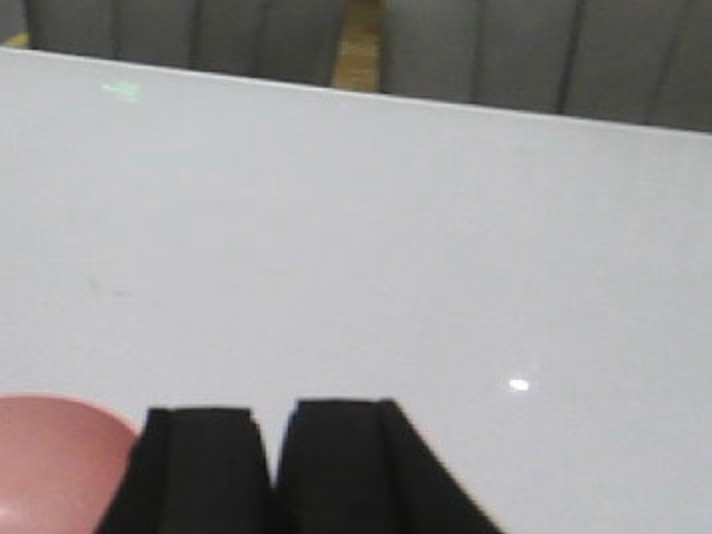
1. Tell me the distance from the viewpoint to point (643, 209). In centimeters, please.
About 75.7 centimeters.
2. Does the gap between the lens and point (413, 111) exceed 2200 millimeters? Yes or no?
no
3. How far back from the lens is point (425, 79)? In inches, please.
Roughly 50.0 inches.
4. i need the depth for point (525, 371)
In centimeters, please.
I'd estimate 57.2 centimeters.
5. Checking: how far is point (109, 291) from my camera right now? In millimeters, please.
Maybe 605 millimeters.
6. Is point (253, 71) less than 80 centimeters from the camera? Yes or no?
no
